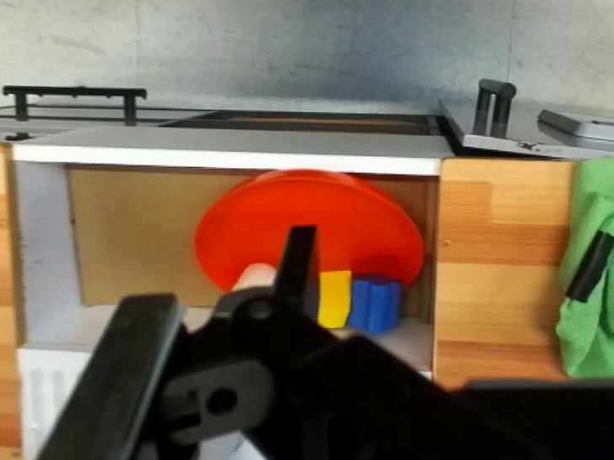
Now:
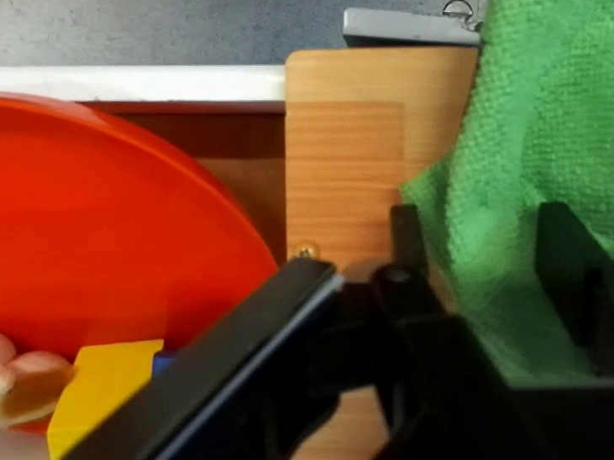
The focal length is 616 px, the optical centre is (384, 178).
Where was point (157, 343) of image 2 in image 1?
[349, 272]
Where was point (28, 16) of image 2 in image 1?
[163, 12]
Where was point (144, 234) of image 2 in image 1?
[355, 223]
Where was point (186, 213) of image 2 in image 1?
[378, 215]
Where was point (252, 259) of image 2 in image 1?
[408, 237]
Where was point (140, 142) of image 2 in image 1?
[375, 192]
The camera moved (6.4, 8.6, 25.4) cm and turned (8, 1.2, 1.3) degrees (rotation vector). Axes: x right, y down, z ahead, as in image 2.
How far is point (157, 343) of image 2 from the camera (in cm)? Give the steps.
In image 1: (349, 272)
Lens distortion: small
With the camera's turn undone = (349, 272) rotated by (-8, -1.2, -1.3) degrees = (338, 364)
Parallax in x = 338 − 157 = 181 px
Pixels from centre = 338 − 384 = -46 px
Depth = (focal length × move right − pixels from centre × move ahead) / parallax = (616 × 6.4 − (-46) × 25.4) / 181 = (3942.4 − (-1168.4)) / 181 = 5110.8 / 181 = 28.2 cm
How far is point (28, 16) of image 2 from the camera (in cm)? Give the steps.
In image 1: (163, 12)
Lens distortion: small
With the camera's turn undone = (163, 12) rotated by (-8, -1.2, -1.3) degrees = (152, 106)
Parallax in x = 152 − 28 = 124 px
Pixels from centre = 152 − 384 = -232 px
Depth = (focal length × move right − pixels from centre × move ahead) / parallax = (616 × 6.4 − (-232) × 25.4) / 124 = (3942.4 − (-5892.8)) / 124 = 9835.2 / 124 = 79.3 cm
